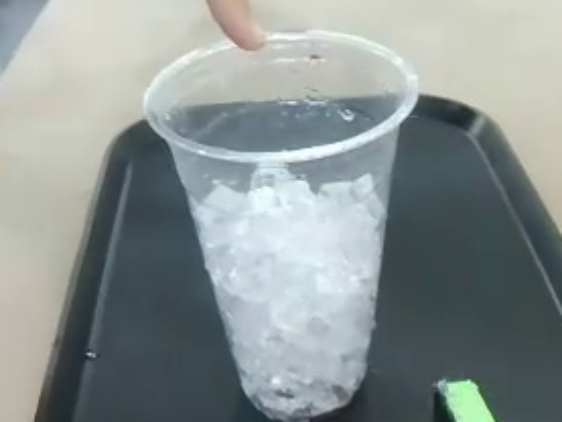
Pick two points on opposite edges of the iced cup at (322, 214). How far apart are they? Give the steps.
Real size: about 12.7 cm
Endpoints: (264, 49), (368, 345)
Size in the image = sqrt((368 - 264)^2 + (345 - 49)^2) = 314 px
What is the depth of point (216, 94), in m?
0.27
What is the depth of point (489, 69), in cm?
57.0
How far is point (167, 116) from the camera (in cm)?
24.8
